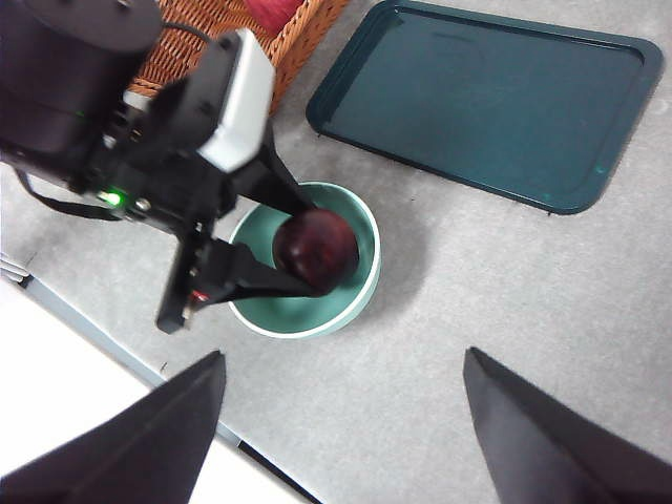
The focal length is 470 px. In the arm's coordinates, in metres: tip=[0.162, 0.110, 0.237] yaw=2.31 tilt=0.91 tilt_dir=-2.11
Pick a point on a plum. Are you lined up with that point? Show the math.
Plum: pixel (316, 249)
Spot straight below the gripper: (460, 447)
Gap right in the image ≈ -0.067 m
Gap up in the image ≈ 0.111 m
Image right, in the arm's axes = (cos(yaw), sin(yaw)) = (cos(2.31), sin(2.31)) = (-0.674, 0.739)
Image up, in the arm's axes = (-sin(yaw), cos(yaw)) = (-0.739, -0.674)
Move = gap right * image right + gap up * image up = -0.067 * (-0.674, 0.739) + 0.111 * (-0.739, -0.674) = (-0.037, -0.124) m
New position = tip + move = (0.162, 0.110) + (-0.037, -0.124) = (0.125, -0.014) m
Distance to move = sqrt((-0.037)^2 + (-0.124)^2) = 0.129 m
Lined up (within 0.02 m)? 0.129 >= 0.02, so no
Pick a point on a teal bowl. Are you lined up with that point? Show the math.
Teal bowl: pixel (276, 317)
Spot straight below the gripper: (460, 447)
Gap right in the image ≈ -0.119 m
Gap up in the image ≈ 0.089 m
Image right, in the arm's axes = (cos(yaw), sin(yaw)) = (cos(2.31), sin(2.31)) = (-0.674, 0.739)
Image up, in the arm's axes = (-sin(yaw), cos(yaw)) = (-0.739, -0.674)
Move = gap right * image right + gap up * image up = -0.119 * (-0.674, 0.739) + 0.089 * (-0.739, -0.674) = (0.014, -0.148) m
New position = tip + move = (0.162, 0.110) + (0.014, -0.148) = (0.176, -0.038) m
Distance to move = sqrt(0.014^2 + (-0.148)^2) = 0.149 m
Lined up (within 0.02 m)? 0.149 >= 0.02, so no
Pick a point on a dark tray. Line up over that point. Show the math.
Dark tray: pixel (517, 109)
Spot straight below the gripper: (460, 447)
Gap right in the image ≈ 0.074 m
Gap up in the image ≈ 0.252 m
Image right, in the arm's axes = (cos(yaw), sin(yaw)) = (cos(2.31), sin(2.31)) = (-0.674, 0.739)
Image up, in the arm's axes = (-sin(yaw), cos(yaw)) = (-0.739, -0.674)
Move = gap right * image right + gap up * image up = 0.074 * (-0.674, 0.739) + 0.252 * (-0.739, -0.674) = (-0.236, -0.115) m
New position = tip + move = (0.162, 0.110) + (-0.236, -0.115) = (-0.074, -0.005) m
Distance to move = sqrt((-0.236)^2 + (-0.115)^2) = 0.263 m
Lined up before moving (within 0.02 m)? 0.263 >= 0.02, so no
